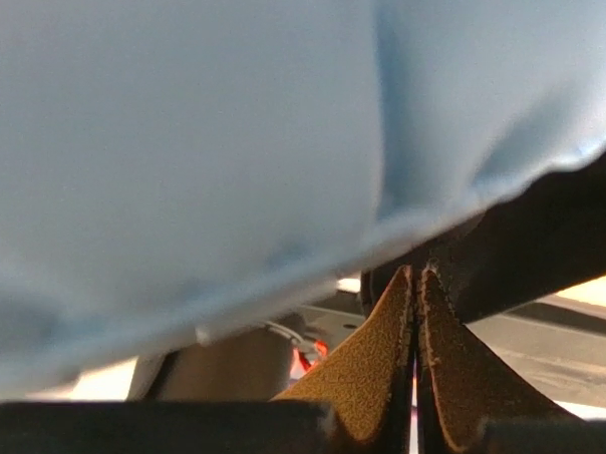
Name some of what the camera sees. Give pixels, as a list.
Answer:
- light-blue ring (144, 56)

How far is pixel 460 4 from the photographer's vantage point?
99mm

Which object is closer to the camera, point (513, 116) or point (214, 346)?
point (513, 116)

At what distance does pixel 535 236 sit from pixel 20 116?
12.9 centimetres

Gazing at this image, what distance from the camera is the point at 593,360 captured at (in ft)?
1.061

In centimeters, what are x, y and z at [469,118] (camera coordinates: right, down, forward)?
(3.1, -2.0, 11.6)

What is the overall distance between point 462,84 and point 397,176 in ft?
0.077

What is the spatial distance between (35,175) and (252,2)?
0.046 metres

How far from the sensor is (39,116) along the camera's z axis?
10.9cm

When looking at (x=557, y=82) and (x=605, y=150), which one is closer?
(x=557, y=82)

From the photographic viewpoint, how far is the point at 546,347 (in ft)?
1.034

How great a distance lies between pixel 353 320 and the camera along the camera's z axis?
0.948ft

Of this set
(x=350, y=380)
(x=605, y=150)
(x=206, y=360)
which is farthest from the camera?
(x=206, y=360)

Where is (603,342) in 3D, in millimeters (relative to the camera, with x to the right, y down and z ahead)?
(145, 56, 297)

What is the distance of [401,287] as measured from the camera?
129mm

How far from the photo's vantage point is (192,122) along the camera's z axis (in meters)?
0.111

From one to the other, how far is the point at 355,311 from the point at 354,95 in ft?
0.596

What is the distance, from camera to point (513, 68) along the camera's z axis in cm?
10.8
